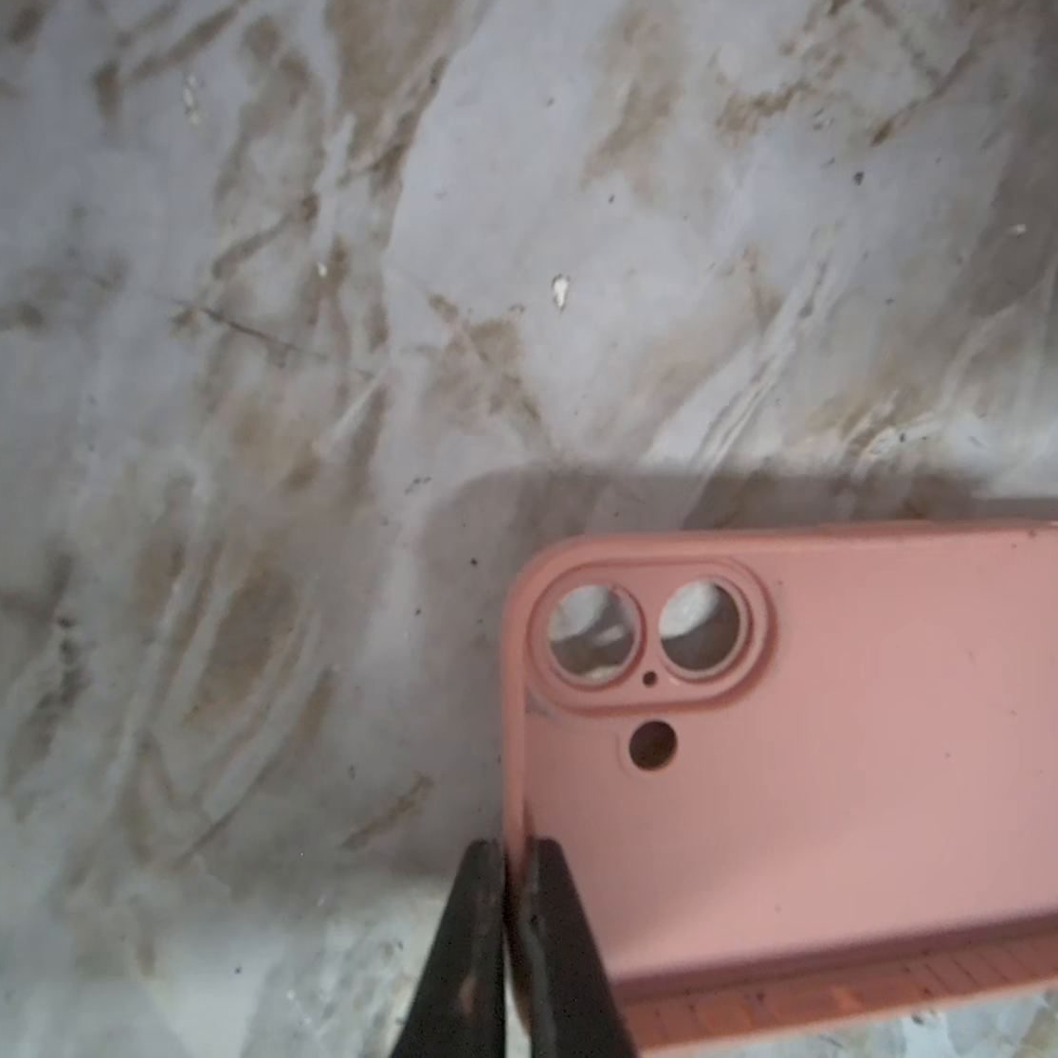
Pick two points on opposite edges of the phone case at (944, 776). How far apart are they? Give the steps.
Real span ≈ 7.9 cm
Endpoints: (933, 524), (955, 1000)
Apparent span = sqrt((955 - 933)^2 + (1000 - 524)^2) = 477 px
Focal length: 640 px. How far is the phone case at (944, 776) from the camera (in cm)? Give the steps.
Distance = focal length * real span / apparent span = 640 * 7.9 / 477 = 10.6 cm
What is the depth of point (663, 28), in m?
0.096
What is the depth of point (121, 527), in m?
0.099
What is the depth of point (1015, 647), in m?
0.110
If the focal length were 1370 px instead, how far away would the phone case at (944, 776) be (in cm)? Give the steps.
Distance = focal length * real span / apparent span = 1370 * 7.9 / 477 = 22.7 cm
